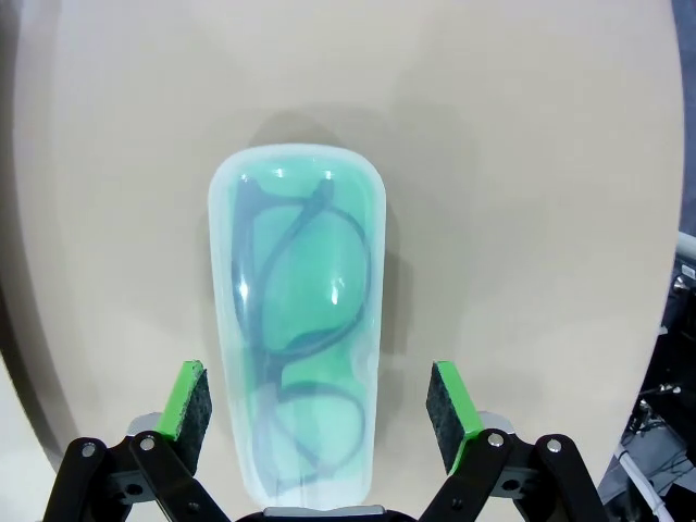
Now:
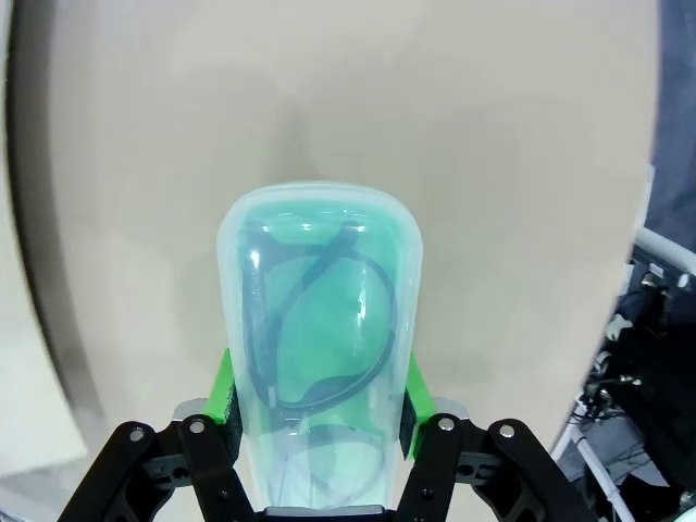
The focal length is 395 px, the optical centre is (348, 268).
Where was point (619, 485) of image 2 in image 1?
[663, 496]
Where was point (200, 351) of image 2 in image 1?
hidden
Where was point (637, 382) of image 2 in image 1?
[677, 390]
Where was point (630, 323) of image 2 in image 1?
[665, 329]
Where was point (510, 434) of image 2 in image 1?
on the gripper
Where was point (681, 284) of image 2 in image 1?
out of view
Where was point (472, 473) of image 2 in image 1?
on the gripper
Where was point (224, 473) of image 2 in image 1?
on the gripper
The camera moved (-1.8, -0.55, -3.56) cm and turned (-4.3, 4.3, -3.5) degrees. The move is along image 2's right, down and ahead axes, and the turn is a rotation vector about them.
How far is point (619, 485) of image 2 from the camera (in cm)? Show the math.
In image 1: (663, 496)
Lens distortion: too large to triangulate
Depth ≈ 137.2 cm
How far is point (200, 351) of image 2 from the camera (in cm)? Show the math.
In image 1: hidden, so can't triangulate
Depth ≈ 21.4 cm
